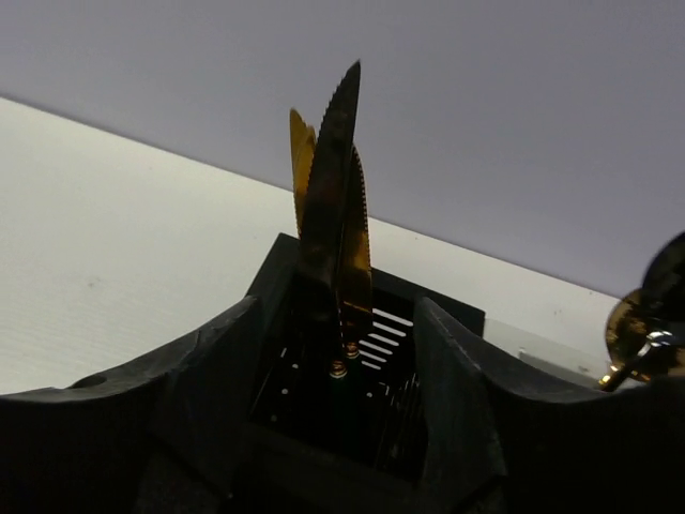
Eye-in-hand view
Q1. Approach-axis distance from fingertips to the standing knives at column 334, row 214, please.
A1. around 1.5 in

